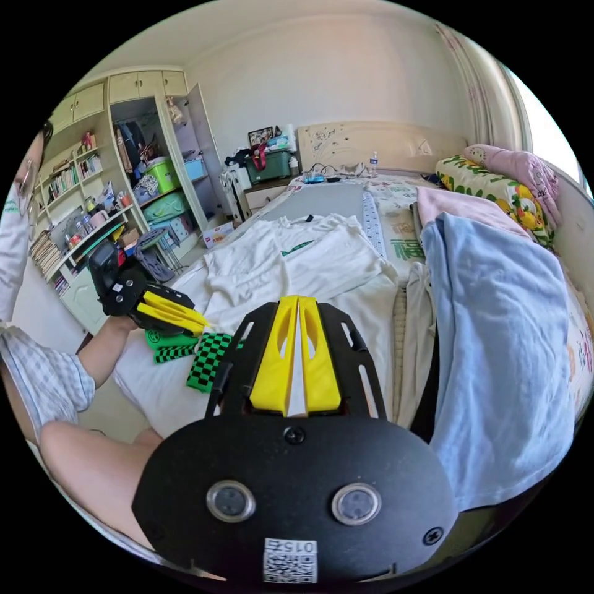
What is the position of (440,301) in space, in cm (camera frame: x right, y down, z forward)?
(19.1, -0.3, 19.0)

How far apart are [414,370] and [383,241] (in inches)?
16.10

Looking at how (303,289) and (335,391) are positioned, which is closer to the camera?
(335,391)

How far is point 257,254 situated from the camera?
524 mm

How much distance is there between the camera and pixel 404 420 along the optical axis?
0.554ft

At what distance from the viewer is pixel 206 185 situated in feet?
7.537

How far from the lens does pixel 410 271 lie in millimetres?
327

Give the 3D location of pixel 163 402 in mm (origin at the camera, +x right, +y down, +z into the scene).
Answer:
(-243, 176, 227)

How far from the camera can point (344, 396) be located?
0.061 meters

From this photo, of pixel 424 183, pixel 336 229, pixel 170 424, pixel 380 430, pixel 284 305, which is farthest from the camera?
pixel 424 183

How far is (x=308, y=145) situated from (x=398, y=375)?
8.303 feet

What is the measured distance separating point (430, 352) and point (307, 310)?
228 mm

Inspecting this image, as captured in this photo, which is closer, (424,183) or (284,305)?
(284,305)

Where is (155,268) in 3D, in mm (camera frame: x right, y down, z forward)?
(-1631, -404, 1574)

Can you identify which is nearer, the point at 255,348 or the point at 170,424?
the point at 255,348

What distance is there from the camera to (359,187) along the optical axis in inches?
42.73

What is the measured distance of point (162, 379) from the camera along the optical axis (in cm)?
26.2

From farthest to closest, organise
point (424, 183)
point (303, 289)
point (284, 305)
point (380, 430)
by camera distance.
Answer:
point (424, 183)
point (303, 289)
point (284, 305)
point (380, 430)

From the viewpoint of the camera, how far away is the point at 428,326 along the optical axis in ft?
0.787

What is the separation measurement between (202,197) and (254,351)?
325.4 cm

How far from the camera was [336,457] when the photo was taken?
38 mm

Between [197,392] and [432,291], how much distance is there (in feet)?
1.315

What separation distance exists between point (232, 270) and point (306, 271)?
23.4 cm
